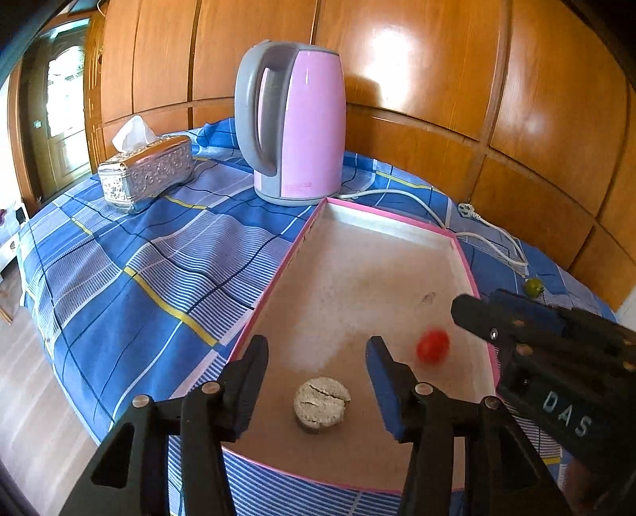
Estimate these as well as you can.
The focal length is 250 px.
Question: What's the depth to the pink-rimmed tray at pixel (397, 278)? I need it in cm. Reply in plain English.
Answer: The distance from the camera to the pink-rimmed tray at pixel (397, 278) comes out to 25.2 cm.

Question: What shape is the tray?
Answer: The tray is rectangular.

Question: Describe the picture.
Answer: Dark gripper jaws reach over a pink-edged tray holding a red item and a whitish round item, with an electric kettle and a tissue box behind it on a blue checked cloth.

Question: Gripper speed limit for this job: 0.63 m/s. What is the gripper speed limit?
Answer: The gripper speed limit is 0.63 m/s.

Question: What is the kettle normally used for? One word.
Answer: Boiling

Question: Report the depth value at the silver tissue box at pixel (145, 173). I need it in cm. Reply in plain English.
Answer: The estimated depth of the silver tissue box at pixel (145, 173) from the camera is 30.6 cm.

